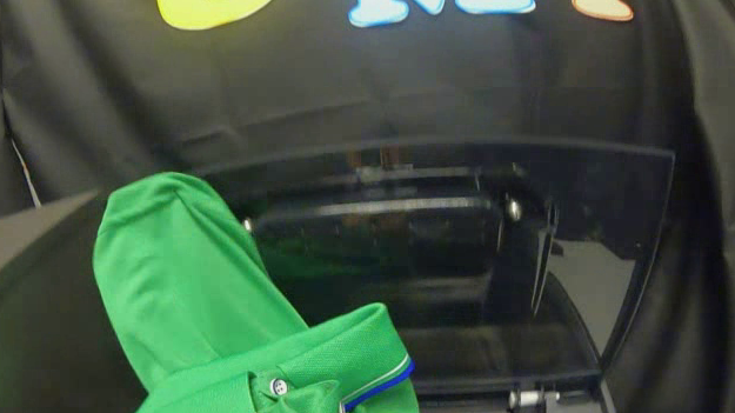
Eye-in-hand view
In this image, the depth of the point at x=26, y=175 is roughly 0.726 metres.
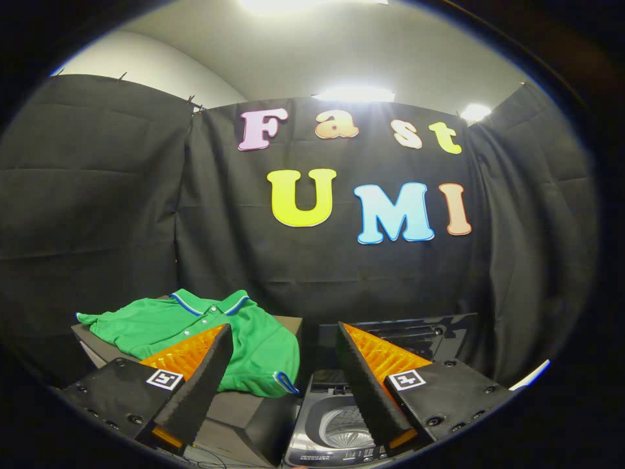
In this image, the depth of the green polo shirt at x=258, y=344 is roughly 0.268 metres.
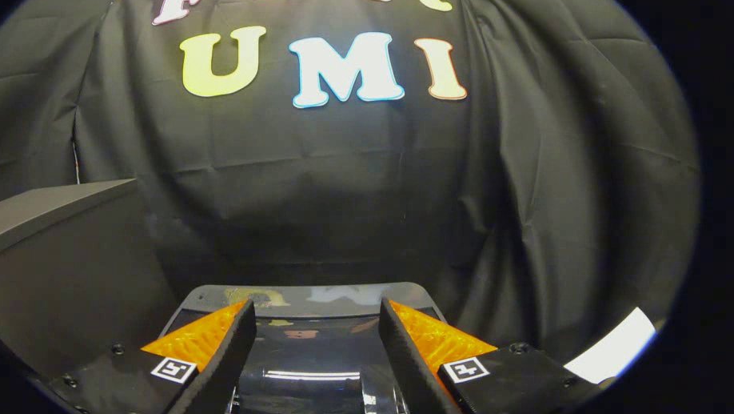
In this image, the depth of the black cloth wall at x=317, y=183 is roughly 0.646 metres.
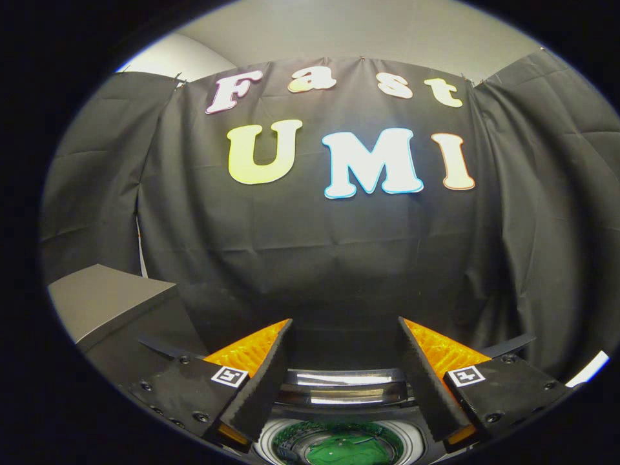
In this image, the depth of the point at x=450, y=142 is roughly 0.617 metres.
